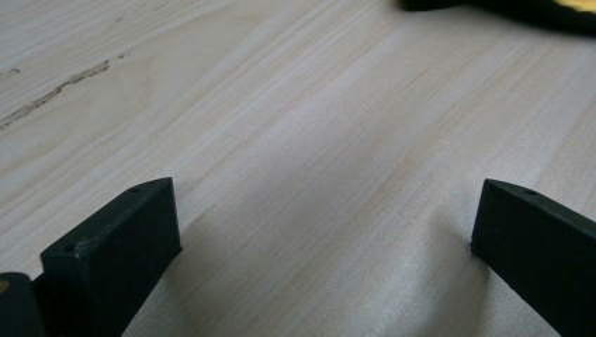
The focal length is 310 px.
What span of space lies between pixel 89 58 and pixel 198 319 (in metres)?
0.122

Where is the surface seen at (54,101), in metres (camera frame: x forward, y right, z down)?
(0.123, -0.099, -0.027)

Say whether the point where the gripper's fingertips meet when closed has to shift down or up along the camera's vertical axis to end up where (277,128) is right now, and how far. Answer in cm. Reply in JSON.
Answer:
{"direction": "up", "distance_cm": 2.2}

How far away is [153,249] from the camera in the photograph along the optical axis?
0.069 m

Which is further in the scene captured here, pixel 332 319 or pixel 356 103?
pixel 356 103

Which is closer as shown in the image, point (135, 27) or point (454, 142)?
point (454, 142)

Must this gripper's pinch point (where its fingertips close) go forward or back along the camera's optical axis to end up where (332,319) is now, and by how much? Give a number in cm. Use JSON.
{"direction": "back", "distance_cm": 2.5}

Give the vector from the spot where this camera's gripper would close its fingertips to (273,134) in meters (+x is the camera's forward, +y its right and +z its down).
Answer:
(0.004, -0.020, -0.020)

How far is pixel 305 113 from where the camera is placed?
12.1cm

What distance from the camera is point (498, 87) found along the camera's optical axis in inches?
4.97

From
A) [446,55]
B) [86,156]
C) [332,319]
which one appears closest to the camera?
[332,319]

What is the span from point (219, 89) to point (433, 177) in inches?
3.54

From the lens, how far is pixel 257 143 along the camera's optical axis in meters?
0.114

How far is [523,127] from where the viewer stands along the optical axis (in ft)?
0.385

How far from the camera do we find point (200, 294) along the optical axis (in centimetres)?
9.1

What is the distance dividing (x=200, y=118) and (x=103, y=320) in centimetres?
8.0

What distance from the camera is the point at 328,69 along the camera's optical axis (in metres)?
0.131

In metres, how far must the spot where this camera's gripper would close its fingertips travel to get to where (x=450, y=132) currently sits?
0.052

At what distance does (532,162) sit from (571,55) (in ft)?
0.211

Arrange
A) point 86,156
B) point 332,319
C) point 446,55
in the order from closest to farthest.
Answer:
point 332,319, point 86,156, point 446,55

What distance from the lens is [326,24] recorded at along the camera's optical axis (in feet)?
0.472

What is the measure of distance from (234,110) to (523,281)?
0.105m

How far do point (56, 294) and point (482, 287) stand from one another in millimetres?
106

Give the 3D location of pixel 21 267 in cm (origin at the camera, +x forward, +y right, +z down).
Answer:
(9.4, -8.5, 3.1)

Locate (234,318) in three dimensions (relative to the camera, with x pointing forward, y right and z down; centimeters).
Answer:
(8.8, -1.8, 4.4)

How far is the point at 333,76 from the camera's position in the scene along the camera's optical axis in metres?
0.129

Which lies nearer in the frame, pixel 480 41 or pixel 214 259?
pixel 214 259
